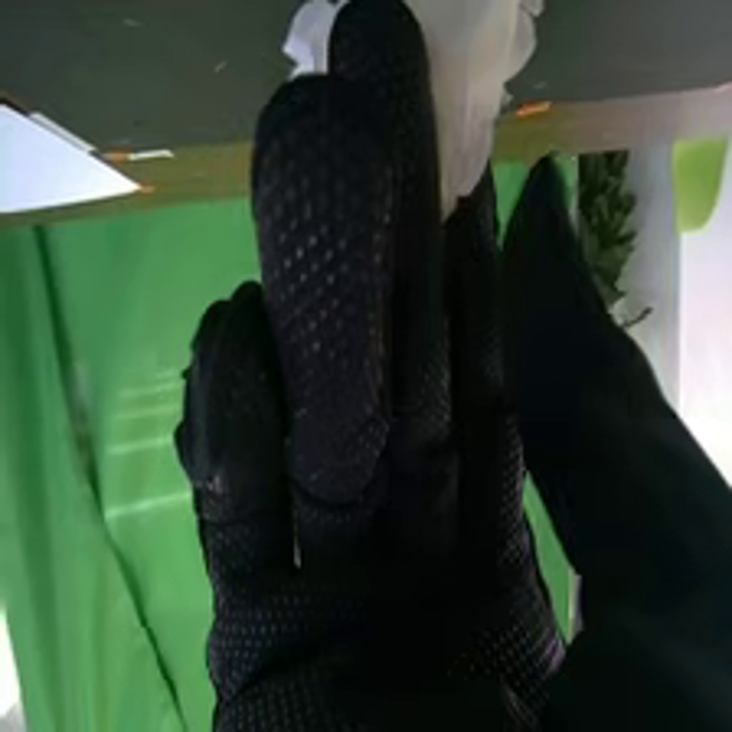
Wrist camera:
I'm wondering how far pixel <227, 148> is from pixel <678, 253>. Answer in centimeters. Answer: 293.3 centimeters
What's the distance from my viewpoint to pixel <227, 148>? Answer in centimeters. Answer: 23.6 centimeters
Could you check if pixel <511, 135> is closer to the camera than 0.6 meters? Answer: yes
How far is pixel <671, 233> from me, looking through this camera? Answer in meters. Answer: 2.339 meters
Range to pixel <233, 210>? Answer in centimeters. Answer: 113.6 centimeters
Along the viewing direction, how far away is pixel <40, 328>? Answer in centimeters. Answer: 109.5 centimeters
